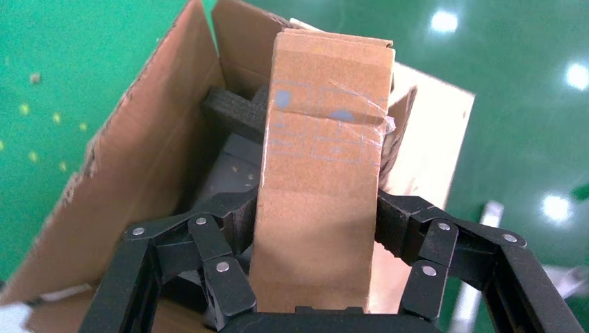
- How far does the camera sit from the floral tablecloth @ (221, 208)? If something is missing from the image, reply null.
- null
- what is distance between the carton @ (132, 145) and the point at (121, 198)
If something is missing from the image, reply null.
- 8.0 centimeters
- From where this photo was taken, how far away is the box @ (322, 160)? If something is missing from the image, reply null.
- 12.7 centimeters
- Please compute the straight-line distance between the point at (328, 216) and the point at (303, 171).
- 2.2 centimeters
